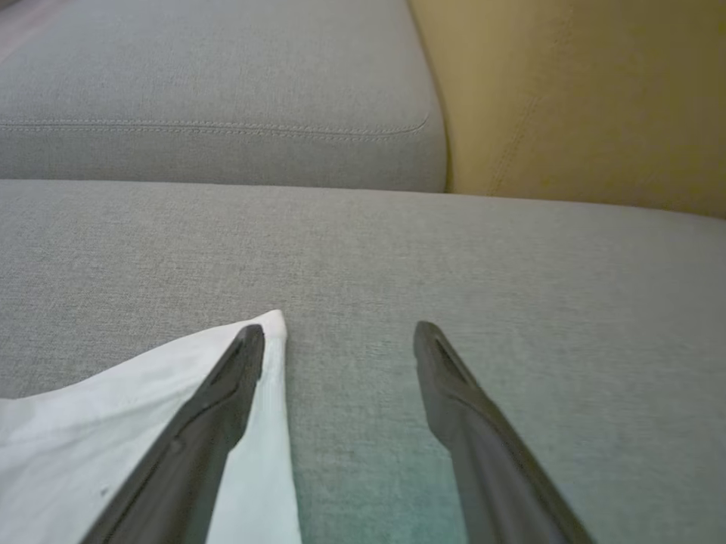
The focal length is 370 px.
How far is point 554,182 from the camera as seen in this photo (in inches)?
14.24

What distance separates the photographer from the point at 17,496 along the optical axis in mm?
130

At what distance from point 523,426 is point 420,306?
74 mm

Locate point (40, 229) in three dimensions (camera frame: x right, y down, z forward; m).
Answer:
(-0.212, -0.028, 0.227)

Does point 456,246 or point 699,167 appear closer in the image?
point 456,246

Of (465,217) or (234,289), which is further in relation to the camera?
(465,217)

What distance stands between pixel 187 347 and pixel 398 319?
108 millimetres

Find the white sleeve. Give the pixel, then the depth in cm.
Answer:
(75,422), 14.8 cm

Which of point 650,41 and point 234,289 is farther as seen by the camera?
point 650,41

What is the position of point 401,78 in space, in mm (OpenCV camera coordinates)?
(48, -240, 466)

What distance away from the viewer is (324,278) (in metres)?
0.22

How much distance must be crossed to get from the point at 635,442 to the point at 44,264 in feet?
1.06

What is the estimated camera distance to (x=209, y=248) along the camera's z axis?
22.6cm

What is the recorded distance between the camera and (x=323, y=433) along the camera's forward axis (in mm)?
159

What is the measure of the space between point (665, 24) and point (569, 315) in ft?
0.70

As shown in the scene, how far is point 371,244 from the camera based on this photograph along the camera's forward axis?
0.792ft

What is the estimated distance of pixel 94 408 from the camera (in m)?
0.15

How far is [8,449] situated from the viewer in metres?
0.14
